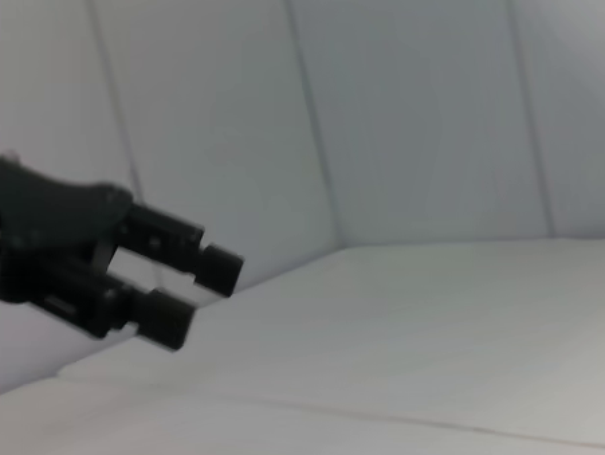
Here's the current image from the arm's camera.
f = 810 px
| the surface at (93,11) depth value (millimeters) | 1053 |
| nearest pick (the surface at (242,150), the surface at (507,454)) | surface at (507,454) |
| depth reading for the surface at (46,167) (millimeters) | 998 |
| d_depth(the surface at (317,153), the surface at (446,350)) (millimeters) | 576 |
